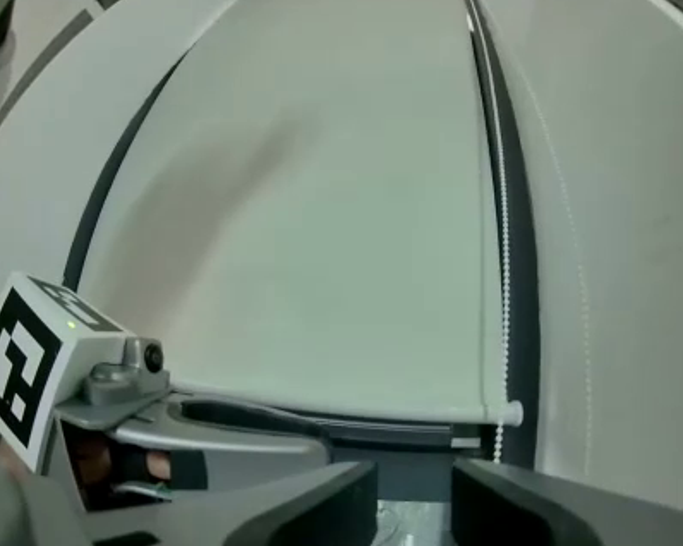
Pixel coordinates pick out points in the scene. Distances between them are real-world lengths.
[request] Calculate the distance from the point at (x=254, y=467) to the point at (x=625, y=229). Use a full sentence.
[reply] The straight-line distance between the point at (x=254, y=467) and the point at (x=625, y=229) is 25.2 cm.
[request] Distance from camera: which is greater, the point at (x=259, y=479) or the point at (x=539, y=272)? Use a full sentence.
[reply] Comparing the point at (x=259, y=479) with the point at (x=539, y=272), the object at greater depth is the point at (x=539, y=272).
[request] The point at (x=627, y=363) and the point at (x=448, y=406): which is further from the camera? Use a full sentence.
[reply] Comparing the point at (x=448, y=406) and the point at (x=627, y=363), the more distant object is the point at (x=448, y=406).
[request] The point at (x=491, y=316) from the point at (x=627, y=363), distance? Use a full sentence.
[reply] The distance from the point at (x=491, y=316) to the point at (x=627, y=363) is 14.1 cm.
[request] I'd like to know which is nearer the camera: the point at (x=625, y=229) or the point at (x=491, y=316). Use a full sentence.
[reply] Measured from the camera, the closer of the point at (x=625, y=229) and the point at (x=491, y=316) is the point at (x=625, y=229).
